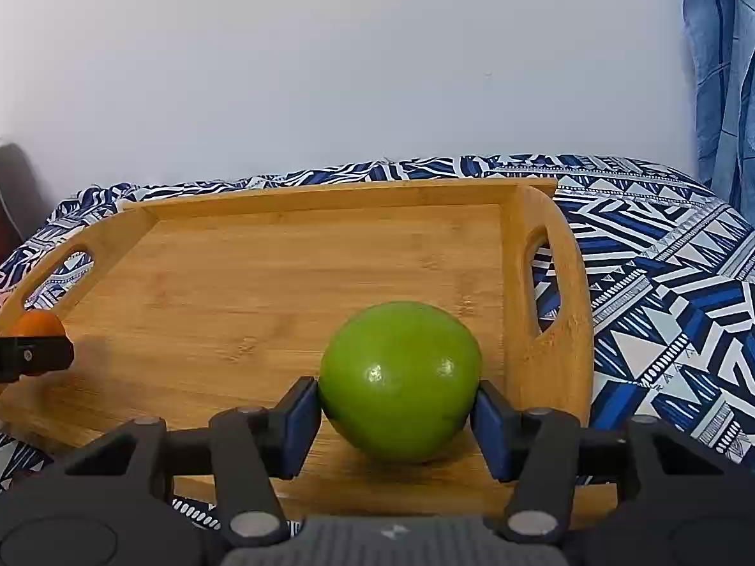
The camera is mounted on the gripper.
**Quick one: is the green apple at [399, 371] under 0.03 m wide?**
No.

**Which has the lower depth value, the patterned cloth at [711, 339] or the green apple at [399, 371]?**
The green apple.

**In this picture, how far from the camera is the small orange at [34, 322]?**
Approx. 0.205 m.

